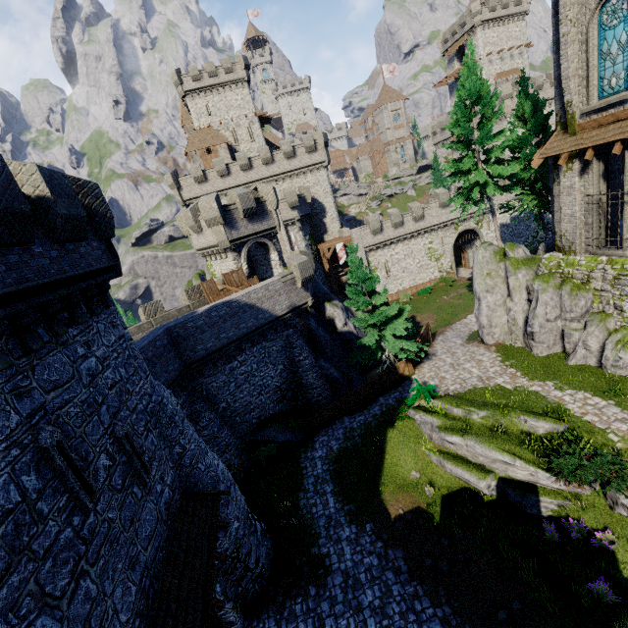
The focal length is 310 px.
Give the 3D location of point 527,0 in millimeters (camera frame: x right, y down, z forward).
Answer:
(37149, -54571, 54656)

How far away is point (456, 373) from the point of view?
20.2 meters

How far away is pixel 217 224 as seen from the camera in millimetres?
23453

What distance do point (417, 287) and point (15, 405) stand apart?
143ft

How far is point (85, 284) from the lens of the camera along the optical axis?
29.4ft

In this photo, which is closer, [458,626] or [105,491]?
[105,491]

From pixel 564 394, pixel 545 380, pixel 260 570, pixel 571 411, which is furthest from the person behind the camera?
pixel 545 380

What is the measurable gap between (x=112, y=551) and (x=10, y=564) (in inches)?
103

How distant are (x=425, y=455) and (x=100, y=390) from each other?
15200 mm

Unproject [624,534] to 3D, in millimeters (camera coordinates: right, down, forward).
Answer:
(10841, 7690, 10961)

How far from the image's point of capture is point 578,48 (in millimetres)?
14719

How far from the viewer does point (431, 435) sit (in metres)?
16.8

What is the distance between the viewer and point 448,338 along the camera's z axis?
27.5 metres

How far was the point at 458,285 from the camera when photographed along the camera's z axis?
4253 cm

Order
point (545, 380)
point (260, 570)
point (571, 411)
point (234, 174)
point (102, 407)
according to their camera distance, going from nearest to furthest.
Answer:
point (102, 407)
point (260, 570)
point (571, 411)
point (545, 380)
point (234, 174)

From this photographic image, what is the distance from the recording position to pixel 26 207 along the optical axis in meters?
6.58

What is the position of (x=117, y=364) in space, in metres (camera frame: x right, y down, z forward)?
(-6.25, 1.60, 9.97)

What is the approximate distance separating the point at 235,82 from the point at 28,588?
59846 millimetres

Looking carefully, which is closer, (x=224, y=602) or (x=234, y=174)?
(x=224, y=602)

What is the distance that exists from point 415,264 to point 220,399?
33.0 metres

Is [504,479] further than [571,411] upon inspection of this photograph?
No

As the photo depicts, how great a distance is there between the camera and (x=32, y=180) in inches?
297

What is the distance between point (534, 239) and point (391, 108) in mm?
50360
